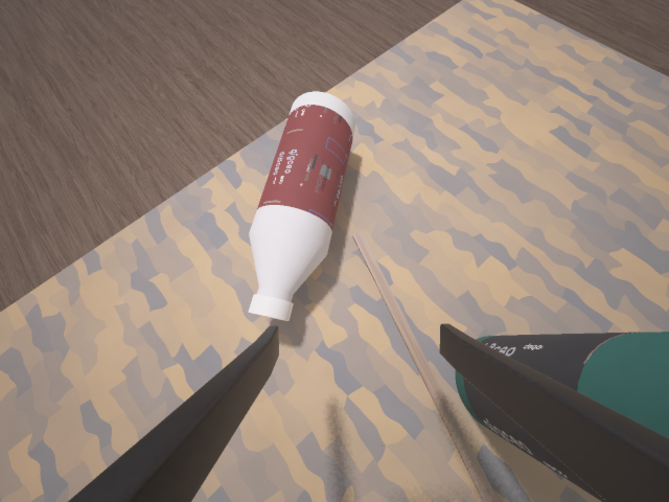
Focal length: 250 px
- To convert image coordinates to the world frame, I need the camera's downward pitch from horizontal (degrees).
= 70
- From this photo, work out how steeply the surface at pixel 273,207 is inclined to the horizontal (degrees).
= 17
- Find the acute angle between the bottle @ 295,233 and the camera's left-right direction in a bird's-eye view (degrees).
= 78
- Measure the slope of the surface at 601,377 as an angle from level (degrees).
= 90
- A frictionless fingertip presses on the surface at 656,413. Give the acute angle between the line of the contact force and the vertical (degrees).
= 61
